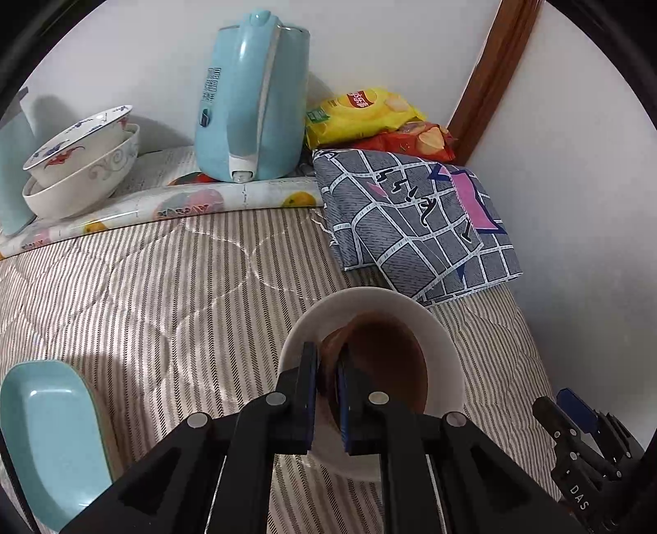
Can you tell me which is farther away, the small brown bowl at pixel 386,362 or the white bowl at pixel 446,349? white bowl
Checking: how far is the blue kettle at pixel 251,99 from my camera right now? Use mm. 155
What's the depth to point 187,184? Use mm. 270
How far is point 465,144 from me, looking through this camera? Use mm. 431
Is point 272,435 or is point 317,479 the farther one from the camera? point 317,479
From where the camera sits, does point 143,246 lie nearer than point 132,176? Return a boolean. True
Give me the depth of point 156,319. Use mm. 177
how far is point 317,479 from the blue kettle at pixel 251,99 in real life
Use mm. 290
